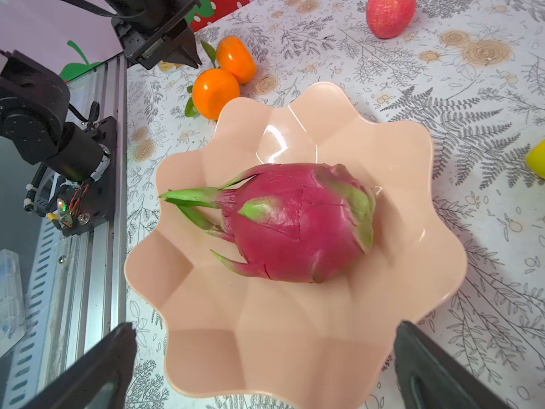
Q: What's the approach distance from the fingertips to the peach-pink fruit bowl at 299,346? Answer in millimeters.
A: around 56 mm
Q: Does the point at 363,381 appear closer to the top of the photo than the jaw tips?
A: nope
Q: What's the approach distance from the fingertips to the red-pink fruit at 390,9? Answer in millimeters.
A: around 315 mm
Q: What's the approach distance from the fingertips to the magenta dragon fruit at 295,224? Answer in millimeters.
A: around 80 mm
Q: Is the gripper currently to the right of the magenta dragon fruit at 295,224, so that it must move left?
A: nope
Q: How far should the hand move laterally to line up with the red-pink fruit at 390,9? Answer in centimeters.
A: 15.7 cm right
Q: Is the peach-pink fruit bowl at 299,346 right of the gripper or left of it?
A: right
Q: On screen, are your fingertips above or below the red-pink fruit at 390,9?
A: below
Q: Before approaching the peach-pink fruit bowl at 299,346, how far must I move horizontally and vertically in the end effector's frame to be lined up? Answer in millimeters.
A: 26 mm right / 89 mm down
